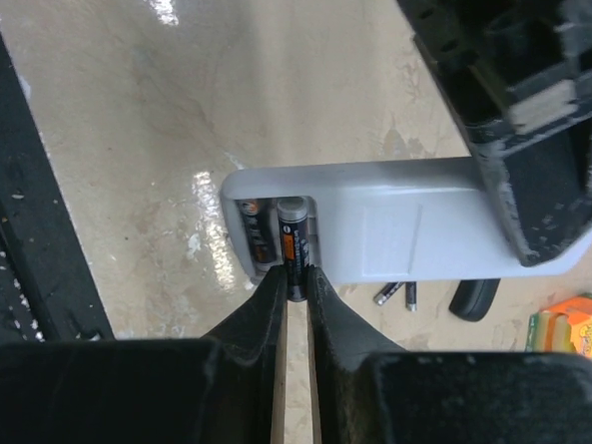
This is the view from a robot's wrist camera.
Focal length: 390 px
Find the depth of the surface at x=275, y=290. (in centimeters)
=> around 11.2 centimeters
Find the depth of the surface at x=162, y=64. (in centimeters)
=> around 25.9 centimeters
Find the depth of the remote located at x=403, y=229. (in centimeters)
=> around 13.4 centimeters
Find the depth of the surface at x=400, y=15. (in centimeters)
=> around 32.8 centimeters
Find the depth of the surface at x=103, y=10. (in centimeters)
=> around 23.8 centimeters
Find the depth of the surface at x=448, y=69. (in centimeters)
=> around 7.8 centimeters
